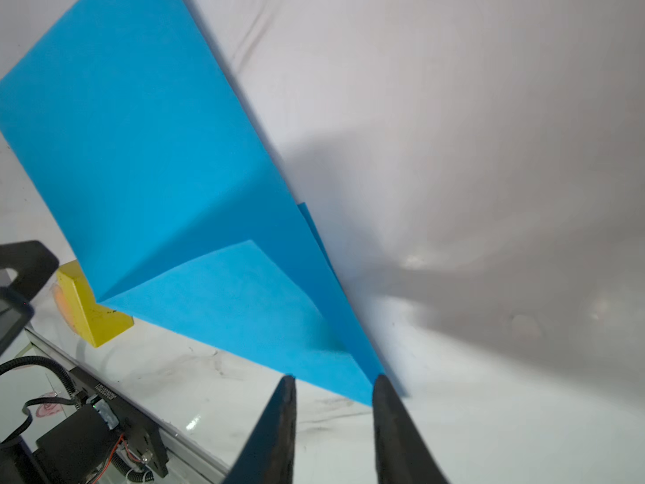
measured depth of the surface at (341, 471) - 172mm.
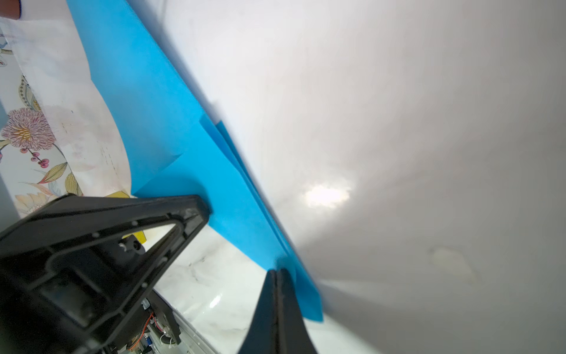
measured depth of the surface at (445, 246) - 50mm.
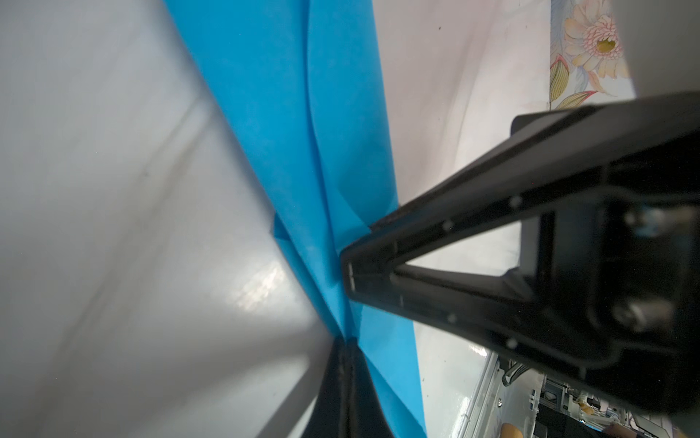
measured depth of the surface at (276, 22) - 60mm.
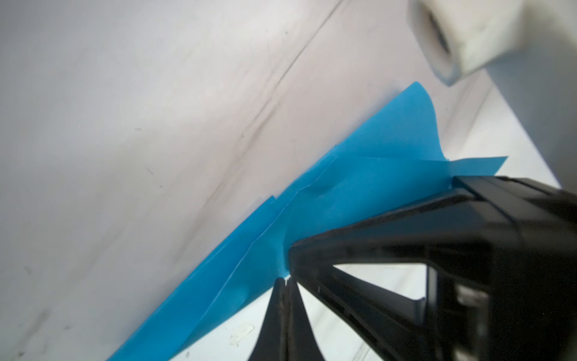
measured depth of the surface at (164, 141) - 80mm.
